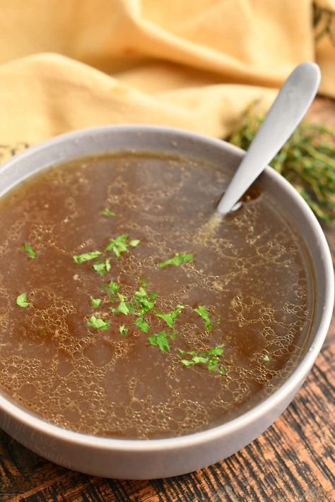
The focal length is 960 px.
Q1. pixel x=250, y=347 or pixel x=68, y=140 nearer to camera
A1. Pixel x=250, y=347.

Q2. Depth to the metal spoon at x=274, y=131, please. No need to be exact. Say it as you would aloud.
A2. Forty-eight centimetres.

Q3. depth of pixel x=90, y=360
No need to be exact. Say it as you would aloud.
A3. Forty-one centimetres.

